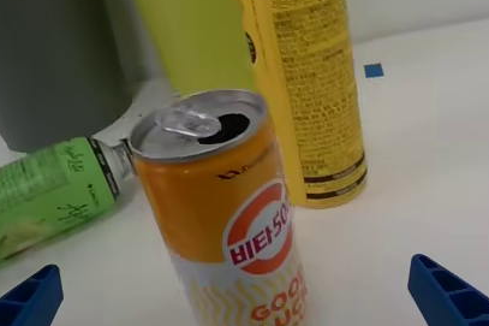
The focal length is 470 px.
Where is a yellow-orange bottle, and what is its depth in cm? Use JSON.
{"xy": [294, 17], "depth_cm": 26.0}
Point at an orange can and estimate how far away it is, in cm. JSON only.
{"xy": [216, 185], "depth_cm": 15.4}
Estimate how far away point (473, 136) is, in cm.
36.0
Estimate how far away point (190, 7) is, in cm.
42.4
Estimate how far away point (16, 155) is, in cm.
53.1
